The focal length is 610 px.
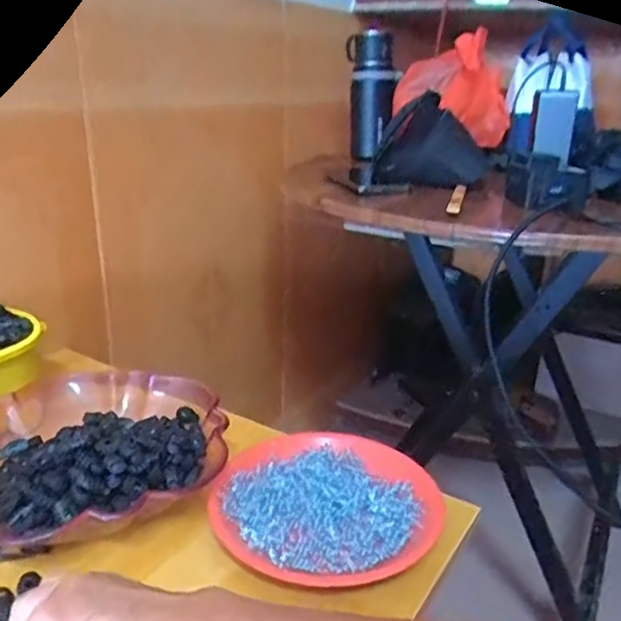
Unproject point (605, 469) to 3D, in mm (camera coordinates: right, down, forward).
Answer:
(670, 360, 1381)

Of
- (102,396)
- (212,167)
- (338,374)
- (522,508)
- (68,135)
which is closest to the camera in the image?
(102,396)

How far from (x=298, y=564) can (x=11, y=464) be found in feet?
0.947

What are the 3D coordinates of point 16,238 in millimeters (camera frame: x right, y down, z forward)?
(-378, -93, 781)

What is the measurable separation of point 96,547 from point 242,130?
885mm

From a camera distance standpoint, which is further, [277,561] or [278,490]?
[278,490]

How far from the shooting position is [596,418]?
1.558m

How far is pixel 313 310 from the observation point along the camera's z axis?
1538mm

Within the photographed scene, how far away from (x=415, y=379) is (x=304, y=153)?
0.638 m

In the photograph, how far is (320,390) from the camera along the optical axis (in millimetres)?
1681

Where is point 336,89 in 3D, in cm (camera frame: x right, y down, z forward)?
(5.2, -44.6, 122.9)

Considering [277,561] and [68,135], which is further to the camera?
[68,135]

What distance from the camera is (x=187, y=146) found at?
119.6 cm

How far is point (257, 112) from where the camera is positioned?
1.191 metres

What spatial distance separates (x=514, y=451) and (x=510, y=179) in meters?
0.833

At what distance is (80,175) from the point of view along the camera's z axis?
827 mm

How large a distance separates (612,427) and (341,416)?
705 millimetres

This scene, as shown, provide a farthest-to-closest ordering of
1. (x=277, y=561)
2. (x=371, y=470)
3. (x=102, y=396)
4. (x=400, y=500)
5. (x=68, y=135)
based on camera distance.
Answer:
(x=68, y=135) > (x=102, y=396) > (x=371, y=470) > (x=400, y=500) > (x=277, y=561)

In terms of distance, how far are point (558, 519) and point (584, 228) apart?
1.013 metres

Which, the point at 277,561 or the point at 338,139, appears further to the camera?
the point at 338,139

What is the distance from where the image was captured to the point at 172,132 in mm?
1189

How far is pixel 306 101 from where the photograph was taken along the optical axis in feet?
4.180

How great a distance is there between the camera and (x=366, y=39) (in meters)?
1.152
